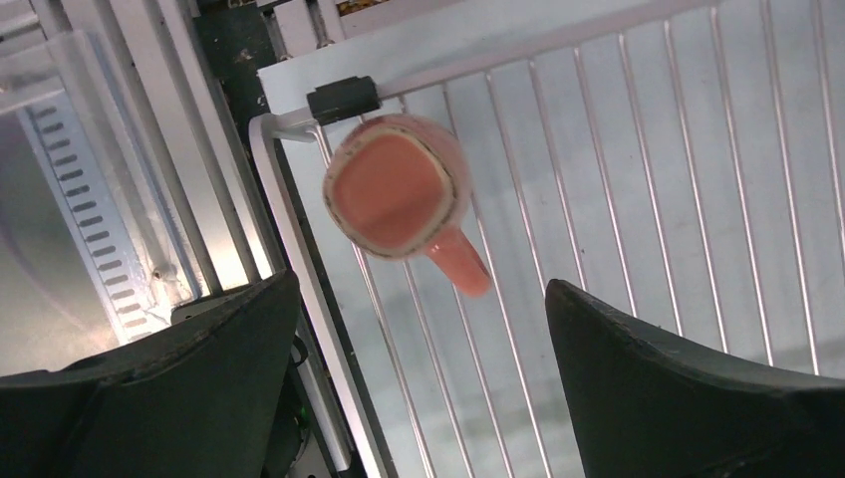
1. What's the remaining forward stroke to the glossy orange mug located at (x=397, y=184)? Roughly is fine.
Approx. 3 centimetres.
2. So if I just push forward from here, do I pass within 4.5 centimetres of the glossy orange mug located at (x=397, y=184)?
Yes
